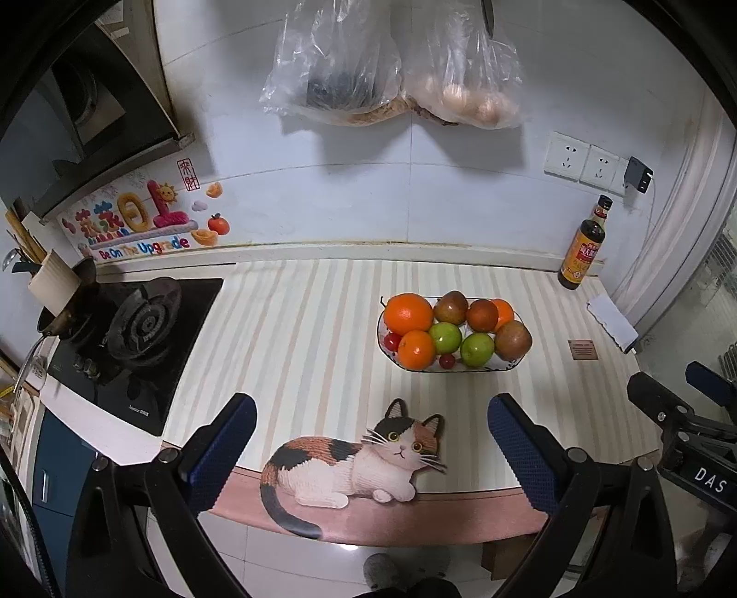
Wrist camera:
1. does the calico-cat-shaped mat @ (355, 465) sit closer to the lens than pixel (384, 77) does
Return a boolean.
False
2. How far does the camera sit from pixel (463, 542), in inches?
About 11 inches
3. Find the difference in distance from the camera, pixel (289, 546) versus pixel (247, 497). I need it in inches.
About 19 inches
4. How far into the scene is pixel (319, 153), counting from the camera, in inches?
About 18 inches
5. Range to pixel (369, 268), in inches?
About 24 inches
6. Pixel (306, 139) is how far from the camera, in inches?
About 17 inches
